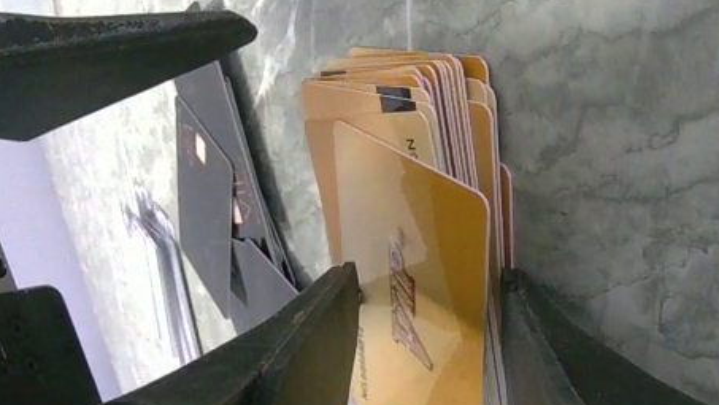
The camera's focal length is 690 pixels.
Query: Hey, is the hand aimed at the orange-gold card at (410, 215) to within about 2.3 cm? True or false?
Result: True
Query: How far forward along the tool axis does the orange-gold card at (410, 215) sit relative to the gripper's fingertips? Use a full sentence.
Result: The forward offset of the orange-gold card at (410, 215) from the gripper's fingertips along the approach axis is 9 mm.
